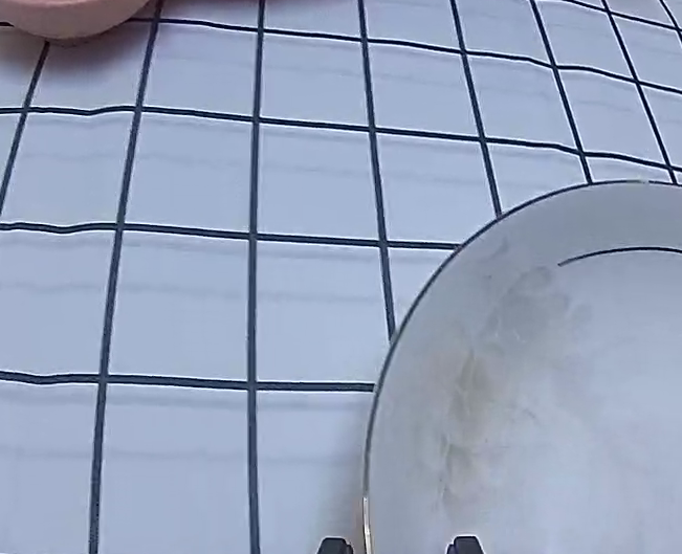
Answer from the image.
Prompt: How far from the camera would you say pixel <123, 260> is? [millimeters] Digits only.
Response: 214

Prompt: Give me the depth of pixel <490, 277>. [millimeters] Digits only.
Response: 191

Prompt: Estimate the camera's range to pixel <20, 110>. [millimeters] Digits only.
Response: 240

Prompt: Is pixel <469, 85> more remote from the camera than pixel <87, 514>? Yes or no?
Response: Yes

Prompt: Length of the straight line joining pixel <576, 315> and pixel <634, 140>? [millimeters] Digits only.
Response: 114

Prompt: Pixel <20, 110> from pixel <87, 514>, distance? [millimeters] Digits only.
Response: 137

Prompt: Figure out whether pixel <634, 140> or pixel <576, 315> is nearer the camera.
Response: pixel <576, 315>

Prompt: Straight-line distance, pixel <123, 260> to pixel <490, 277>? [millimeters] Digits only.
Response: 101

